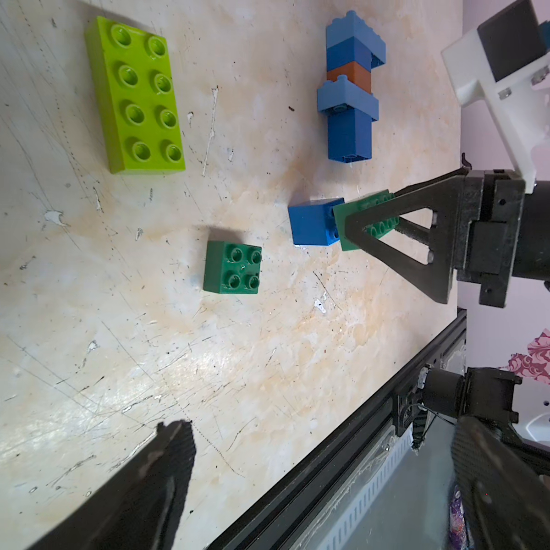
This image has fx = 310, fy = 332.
[request] Tell me whether the black frame rail at column 351, row 429 sits left of the fingers. Return a boolean.
[reply] false
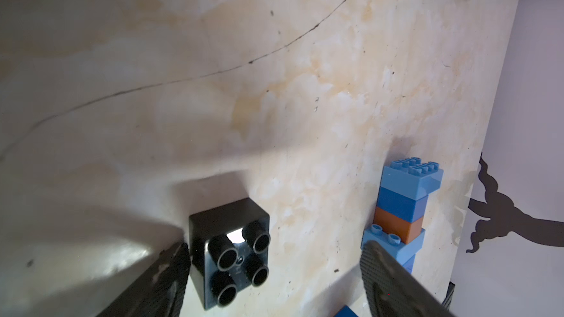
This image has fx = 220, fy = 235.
[request] Tell me whether the black square lego brick at column 227, row 255 sits left of the fingers. Return a boolean.
[reply] true
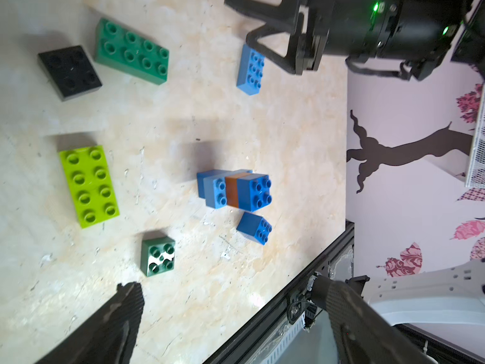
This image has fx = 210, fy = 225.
[request] Tell me whether the black square brick sits left of the fingers. Return a boolean.
[reply] true
